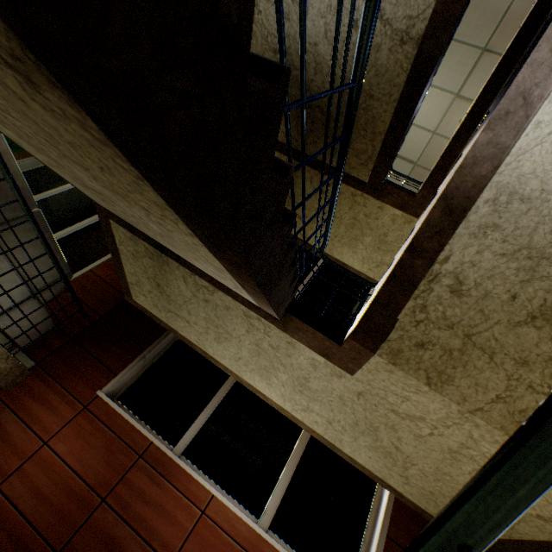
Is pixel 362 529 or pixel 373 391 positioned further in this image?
pixel 362 529

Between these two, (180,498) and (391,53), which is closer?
(391,53)

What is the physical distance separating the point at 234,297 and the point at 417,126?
8756 mm

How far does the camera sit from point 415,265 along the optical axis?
2129 millimetres

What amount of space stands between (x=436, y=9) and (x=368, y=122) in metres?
1.42

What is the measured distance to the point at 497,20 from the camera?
651 cm

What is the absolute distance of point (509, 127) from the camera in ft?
6.05

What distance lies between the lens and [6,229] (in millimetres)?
2863

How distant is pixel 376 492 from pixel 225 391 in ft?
8.27

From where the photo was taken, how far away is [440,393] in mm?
2178

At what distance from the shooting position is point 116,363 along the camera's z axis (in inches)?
161

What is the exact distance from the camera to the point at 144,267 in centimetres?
368

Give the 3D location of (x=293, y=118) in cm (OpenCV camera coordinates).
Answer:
(30, -264, 462)

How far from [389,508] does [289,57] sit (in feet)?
19.9

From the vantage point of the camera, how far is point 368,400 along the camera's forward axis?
2.74 meters

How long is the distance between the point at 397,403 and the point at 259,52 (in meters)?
4.72

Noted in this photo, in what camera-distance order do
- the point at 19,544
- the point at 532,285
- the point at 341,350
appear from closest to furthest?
the point at 532,285
the point at 341,350
the point at 19,544

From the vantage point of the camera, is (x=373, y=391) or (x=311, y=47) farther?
(x=311, y=47)

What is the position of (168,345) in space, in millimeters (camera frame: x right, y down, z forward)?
(-1786, 1155, 4590)

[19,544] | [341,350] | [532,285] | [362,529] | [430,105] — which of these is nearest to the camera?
[532,285]

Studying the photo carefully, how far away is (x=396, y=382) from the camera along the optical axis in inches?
93.2

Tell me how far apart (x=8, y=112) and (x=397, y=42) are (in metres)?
3.38

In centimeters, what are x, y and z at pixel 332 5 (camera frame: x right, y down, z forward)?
(59, -283, 288)
